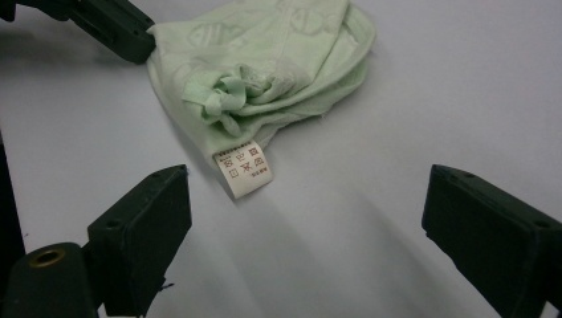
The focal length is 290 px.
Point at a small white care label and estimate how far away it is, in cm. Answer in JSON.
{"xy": [240, 162], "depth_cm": 13.0}
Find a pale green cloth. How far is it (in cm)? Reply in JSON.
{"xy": [255, 66], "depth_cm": 14.3}
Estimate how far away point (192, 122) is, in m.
0.129
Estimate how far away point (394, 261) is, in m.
0.110
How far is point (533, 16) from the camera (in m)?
0.196
